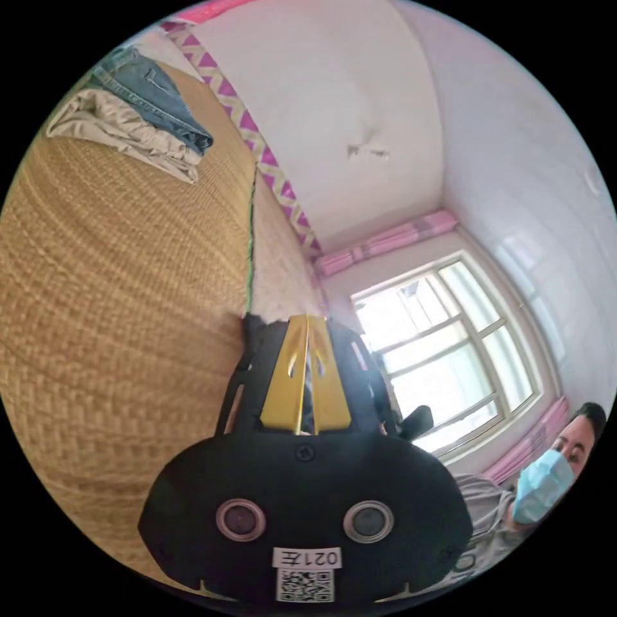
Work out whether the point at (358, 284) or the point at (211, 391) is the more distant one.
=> the point at (358, 284)
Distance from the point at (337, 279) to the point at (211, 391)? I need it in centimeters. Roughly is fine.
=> 272 centimetres
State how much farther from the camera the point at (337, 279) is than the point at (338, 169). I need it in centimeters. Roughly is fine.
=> 99 centimetres
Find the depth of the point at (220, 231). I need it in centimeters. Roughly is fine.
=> 43 centimetres
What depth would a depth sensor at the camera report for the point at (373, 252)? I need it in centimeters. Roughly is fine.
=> 270 centimetres
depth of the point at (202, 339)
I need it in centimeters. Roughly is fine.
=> 26 centimetres
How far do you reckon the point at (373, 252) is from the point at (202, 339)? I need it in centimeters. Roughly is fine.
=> 289 centimetres
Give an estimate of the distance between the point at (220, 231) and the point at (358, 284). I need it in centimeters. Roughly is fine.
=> 246 centimetres
